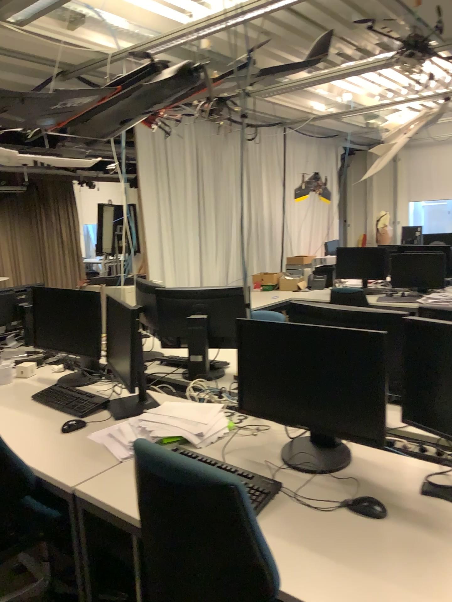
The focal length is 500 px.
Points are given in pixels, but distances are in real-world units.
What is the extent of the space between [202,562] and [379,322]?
926 mm

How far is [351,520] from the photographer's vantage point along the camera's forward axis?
4.52 ft

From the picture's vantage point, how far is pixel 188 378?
2703mm

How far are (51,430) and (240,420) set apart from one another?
31.1 inches

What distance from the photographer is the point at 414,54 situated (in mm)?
2457

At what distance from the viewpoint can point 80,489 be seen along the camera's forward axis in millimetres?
1639

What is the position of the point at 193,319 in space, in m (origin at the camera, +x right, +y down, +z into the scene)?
(-0.18, 0.14, 2.76)

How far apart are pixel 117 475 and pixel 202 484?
29.1 inches

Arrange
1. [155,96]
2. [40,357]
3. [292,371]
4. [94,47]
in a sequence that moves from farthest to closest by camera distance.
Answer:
[94,47]
[40,357]
[155,96]
[292,371]

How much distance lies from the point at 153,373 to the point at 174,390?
262mm

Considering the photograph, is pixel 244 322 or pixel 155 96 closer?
pixel 244 322

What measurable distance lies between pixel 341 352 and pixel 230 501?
0.71 m

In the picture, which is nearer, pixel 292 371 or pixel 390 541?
pixel 390 541

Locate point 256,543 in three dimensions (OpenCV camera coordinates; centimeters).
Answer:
(7, 53, 107)

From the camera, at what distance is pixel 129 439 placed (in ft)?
6.44

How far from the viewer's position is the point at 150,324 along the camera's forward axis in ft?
9.52

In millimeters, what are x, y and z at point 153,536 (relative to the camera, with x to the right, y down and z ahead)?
(-170, 570, 1178)

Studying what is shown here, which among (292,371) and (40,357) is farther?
(40,357)

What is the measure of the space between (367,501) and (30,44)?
11.4ft

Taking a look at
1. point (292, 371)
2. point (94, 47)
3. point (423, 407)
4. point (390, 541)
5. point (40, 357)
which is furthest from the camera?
point (94, 47)

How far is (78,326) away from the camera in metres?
2.84

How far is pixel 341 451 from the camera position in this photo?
175 cm

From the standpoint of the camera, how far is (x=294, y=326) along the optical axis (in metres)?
1.73
